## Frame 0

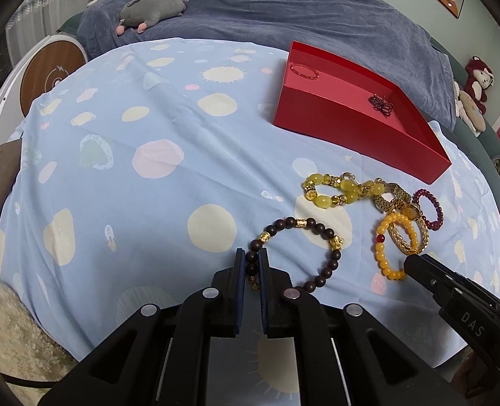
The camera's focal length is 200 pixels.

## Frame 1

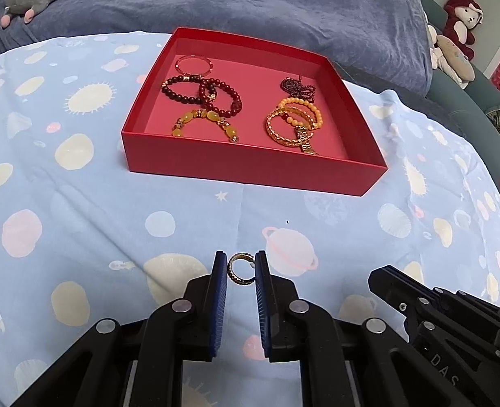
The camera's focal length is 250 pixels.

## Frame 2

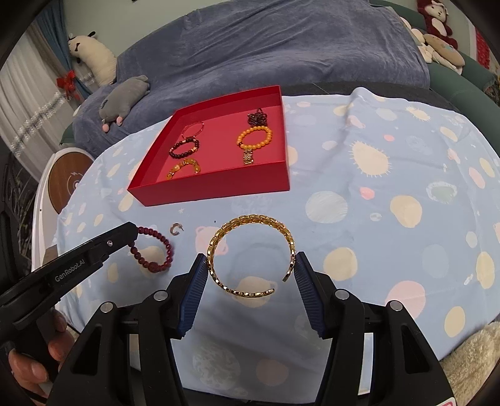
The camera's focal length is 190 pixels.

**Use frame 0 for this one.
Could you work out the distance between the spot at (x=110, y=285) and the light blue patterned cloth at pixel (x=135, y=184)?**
Around 8 cm, point to point.

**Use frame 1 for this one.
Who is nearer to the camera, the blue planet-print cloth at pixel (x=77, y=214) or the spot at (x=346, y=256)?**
Closer: the blue planet-print cloth at pixel (x=77, y=214)

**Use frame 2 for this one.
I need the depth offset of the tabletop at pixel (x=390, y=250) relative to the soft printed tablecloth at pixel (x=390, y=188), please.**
Estimated -4 cm.

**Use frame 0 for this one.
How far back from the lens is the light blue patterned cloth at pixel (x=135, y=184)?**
14 cm, roughly.

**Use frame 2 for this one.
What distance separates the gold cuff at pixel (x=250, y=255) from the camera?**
I'd say 20 cm.

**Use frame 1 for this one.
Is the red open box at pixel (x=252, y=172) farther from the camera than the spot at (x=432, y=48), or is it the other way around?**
The spot at (x=432, y=48), I'd say.

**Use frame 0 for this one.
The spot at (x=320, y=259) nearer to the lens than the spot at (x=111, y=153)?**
Yes.

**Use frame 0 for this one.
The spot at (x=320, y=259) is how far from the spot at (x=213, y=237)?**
Looks like 7 cm.

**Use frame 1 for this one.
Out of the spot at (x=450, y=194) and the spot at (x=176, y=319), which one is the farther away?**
The spot at (x=450, y=194) lies farther out.

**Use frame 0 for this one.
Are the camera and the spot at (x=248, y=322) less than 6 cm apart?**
No.

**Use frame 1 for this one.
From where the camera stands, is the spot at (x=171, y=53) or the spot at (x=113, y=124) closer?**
It's the spot at (x=113, y=124).

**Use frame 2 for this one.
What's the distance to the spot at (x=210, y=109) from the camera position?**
The depth is 38 cm.

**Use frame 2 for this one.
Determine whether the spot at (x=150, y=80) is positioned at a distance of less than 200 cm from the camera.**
Yes.

